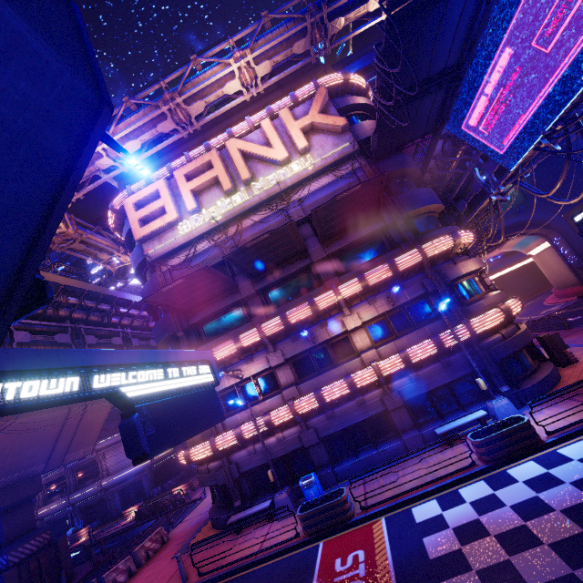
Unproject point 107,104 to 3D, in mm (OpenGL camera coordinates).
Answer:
(-2838, 2880, -4484)

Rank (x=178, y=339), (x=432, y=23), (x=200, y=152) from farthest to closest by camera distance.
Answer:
1. (x=200, y=152)
2. (x=178, y=339)
3. (x=432, y=23)

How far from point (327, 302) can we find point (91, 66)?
1383 cm

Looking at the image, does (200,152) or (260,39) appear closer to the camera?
(260,39)

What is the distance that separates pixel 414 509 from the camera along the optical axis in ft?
35.1

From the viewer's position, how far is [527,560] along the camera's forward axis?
6.84m

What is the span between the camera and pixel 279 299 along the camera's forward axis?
18.9m

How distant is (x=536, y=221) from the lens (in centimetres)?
3775

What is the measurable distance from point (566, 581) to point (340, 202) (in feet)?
46.1

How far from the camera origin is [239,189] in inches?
752

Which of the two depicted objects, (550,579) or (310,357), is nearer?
(550,579)

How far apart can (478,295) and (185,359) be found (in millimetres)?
16795

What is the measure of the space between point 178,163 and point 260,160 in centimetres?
630

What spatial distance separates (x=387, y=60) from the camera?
11984mm

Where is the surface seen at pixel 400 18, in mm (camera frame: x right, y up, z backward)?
(3962, 9930, -10609)

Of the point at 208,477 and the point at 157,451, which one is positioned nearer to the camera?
the point at 157,451

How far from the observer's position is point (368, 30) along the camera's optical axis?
72812 millimetres

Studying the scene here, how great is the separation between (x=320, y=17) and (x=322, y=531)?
89.4 feet

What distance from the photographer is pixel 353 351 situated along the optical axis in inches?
682

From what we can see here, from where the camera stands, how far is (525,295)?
70.4 meters

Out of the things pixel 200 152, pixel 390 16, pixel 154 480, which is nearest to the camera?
pixel 390 16

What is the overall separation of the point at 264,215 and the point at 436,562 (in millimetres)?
17756

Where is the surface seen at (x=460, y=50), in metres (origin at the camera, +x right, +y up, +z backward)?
(7.54, 10.75, -13.01)
